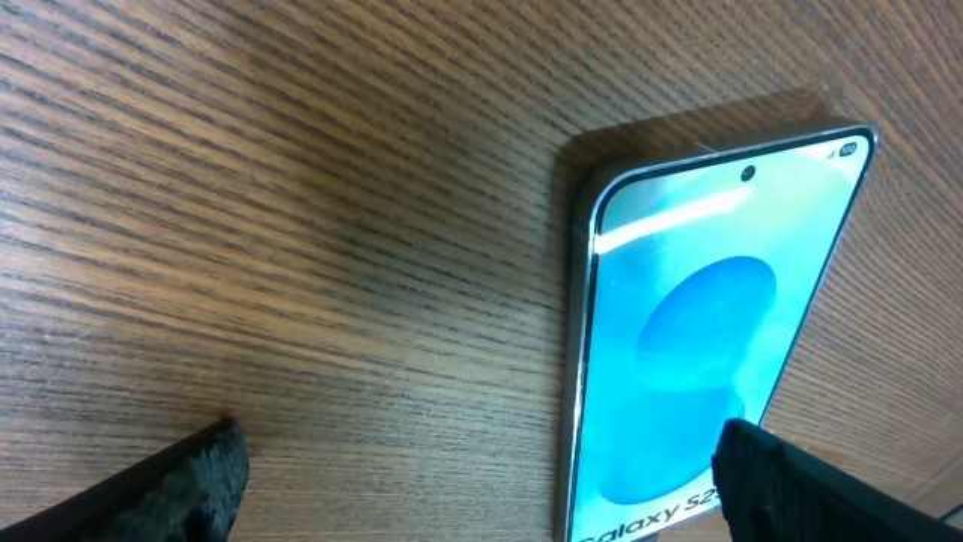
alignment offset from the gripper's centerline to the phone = 48 millimetres to the right; 36 millimetres up
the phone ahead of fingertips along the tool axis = 25 millimetres
